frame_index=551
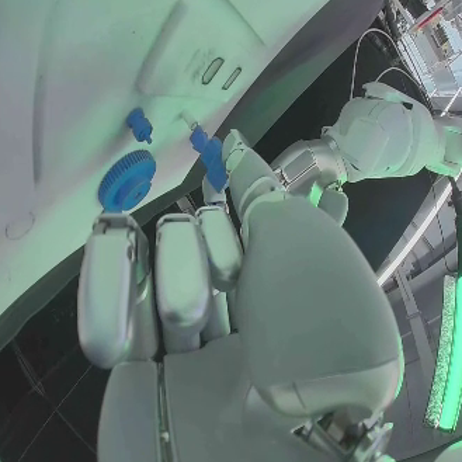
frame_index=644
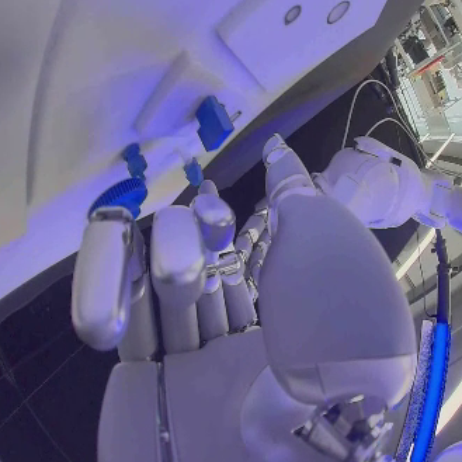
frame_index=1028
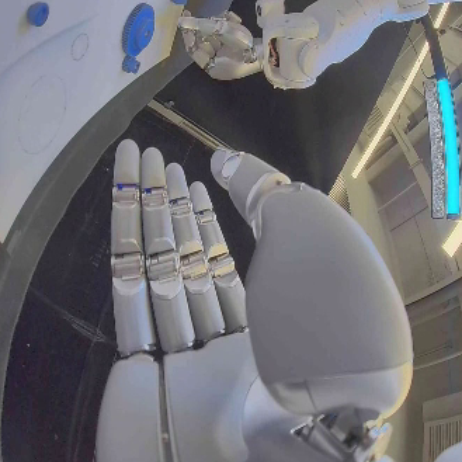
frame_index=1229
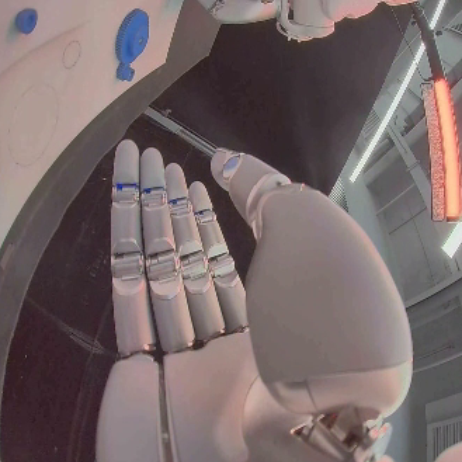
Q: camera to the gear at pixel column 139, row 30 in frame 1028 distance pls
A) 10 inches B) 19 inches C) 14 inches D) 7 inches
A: D)
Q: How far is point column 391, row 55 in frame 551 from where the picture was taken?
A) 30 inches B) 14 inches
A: B)
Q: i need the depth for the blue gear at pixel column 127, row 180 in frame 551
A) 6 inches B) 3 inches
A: A)
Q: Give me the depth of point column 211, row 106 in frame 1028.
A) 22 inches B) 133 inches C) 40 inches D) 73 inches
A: C)
